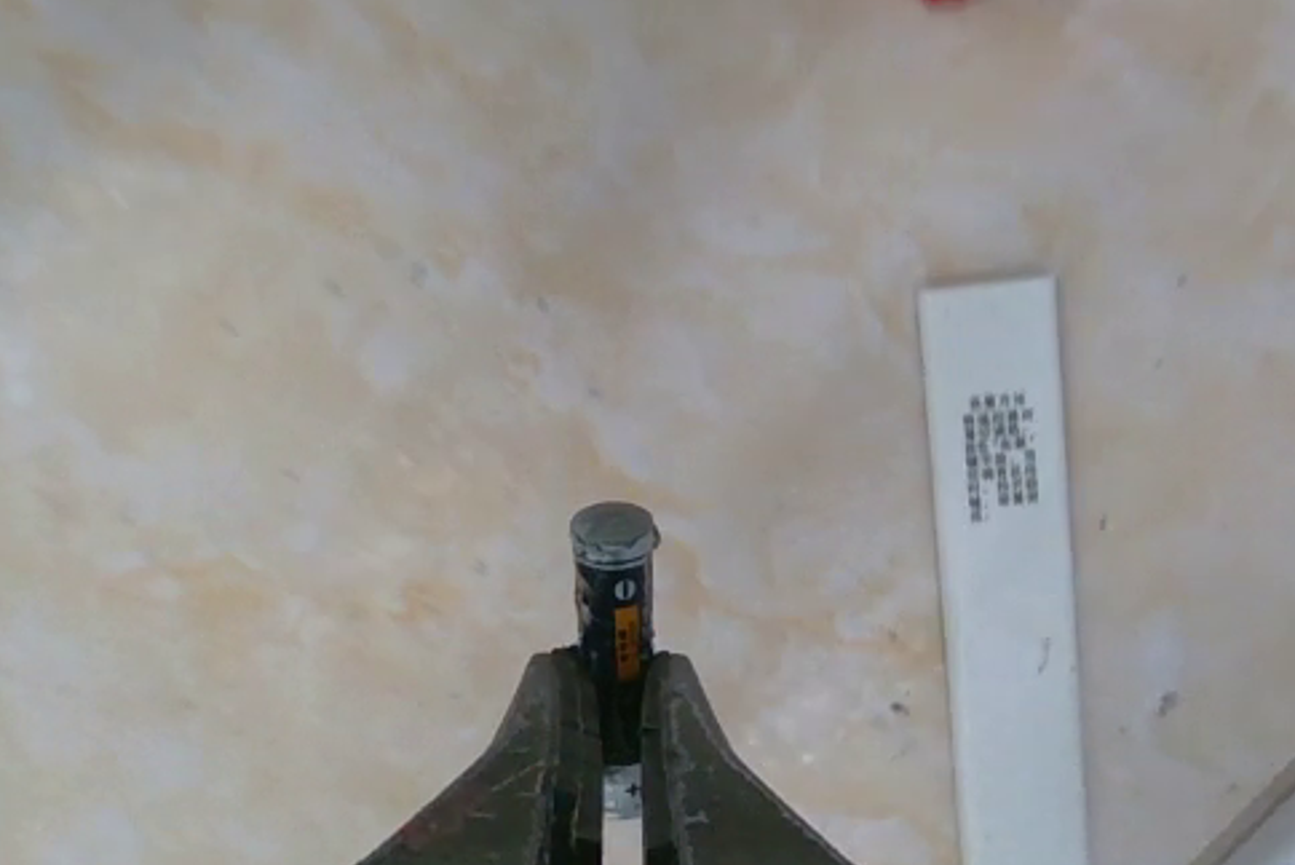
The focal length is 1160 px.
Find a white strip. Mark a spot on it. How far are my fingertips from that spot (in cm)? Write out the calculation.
Where the fingertips would meet: at (622, 677), depth: about 14.9 cm
White strip: at (988, 322), depth: about 24.6 cm
Ahead = object depth - fingertip depth = 24.6 - 14.9 = 9.7 cm
Right of the fingertips: about 7.5 cm
Down from the fingertips: about -6.2 cm
Distance = sqrt(ahead^2 + right^2 + down^2) = sqrt(9.7^2 + 7.5^2 + (-6.2)^2) = 13.7 cm
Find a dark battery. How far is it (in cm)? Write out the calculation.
Position in the image: (616, 534)
Opposite edges: (614, 502), (614, 767)
Span in the image = 767 - 502 = 265 px
True span: about 3.1 cm
Depth = focal length * true span / span in the image = 1160 * 3.1 / 265 = 13.6 cm
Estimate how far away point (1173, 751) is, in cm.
26.2
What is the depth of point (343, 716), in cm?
27.0
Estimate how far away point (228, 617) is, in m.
0.268
